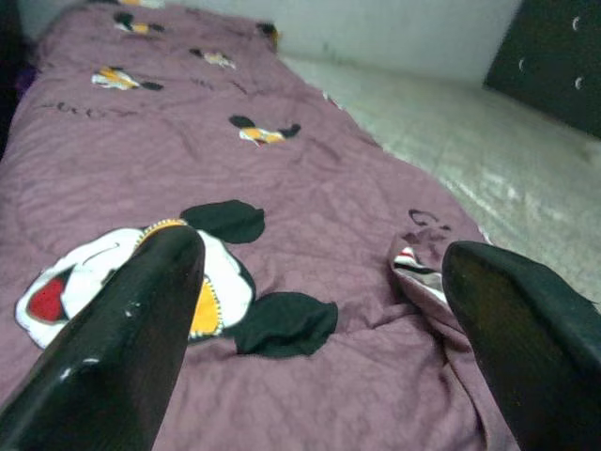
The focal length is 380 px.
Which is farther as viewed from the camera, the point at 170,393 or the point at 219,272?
the point at 219,272

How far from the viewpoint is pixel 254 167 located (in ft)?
1.982

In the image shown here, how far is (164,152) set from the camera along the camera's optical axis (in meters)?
0.587

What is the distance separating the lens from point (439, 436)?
27.0 centimetres

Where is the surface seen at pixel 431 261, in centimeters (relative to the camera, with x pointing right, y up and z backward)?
(14.2, -3.9, -43.1)

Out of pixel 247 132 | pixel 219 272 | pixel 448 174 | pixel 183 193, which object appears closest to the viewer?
pixel 219 272

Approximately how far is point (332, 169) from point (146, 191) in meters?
0.298

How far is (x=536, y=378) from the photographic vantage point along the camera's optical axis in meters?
0.067

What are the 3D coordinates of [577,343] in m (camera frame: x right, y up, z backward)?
(0.042, -0.018, -0.059)

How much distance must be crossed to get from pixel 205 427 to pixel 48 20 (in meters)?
1.346

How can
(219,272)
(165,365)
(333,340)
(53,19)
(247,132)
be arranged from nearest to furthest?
(165,365)
(333,340)
(219,272)
(247,132)
(53,19)

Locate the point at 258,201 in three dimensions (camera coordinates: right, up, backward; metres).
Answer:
(-0.062, 0.033, -0.521)

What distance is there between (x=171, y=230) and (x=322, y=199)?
1.536 ft

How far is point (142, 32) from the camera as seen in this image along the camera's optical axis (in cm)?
103.7

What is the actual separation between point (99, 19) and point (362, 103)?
75.4 centimetres

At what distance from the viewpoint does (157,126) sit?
0.653 m

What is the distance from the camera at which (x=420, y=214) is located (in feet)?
1.898

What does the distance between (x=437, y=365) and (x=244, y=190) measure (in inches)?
13.13

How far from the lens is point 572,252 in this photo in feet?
2.121

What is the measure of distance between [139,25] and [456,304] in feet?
4.027

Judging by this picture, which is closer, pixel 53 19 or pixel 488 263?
pixel 488 263

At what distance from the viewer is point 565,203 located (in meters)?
0.831

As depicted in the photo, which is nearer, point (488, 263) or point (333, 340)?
point (488, 263)
